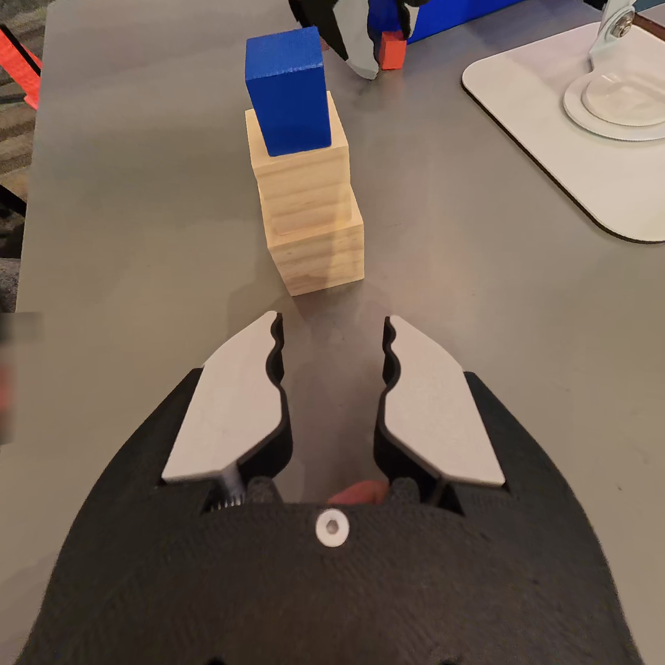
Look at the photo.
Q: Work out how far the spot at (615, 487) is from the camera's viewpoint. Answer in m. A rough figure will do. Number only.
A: 0.13
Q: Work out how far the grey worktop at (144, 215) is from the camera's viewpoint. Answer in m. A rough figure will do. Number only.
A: 0.23
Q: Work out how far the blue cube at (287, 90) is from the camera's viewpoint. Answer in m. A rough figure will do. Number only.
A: 0.09
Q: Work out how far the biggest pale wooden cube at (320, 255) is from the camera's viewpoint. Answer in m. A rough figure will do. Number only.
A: 0.16
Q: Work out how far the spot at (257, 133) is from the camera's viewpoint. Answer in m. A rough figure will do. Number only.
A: 0.12
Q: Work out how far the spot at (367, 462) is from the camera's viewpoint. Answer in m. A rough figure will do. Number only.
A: 0.15
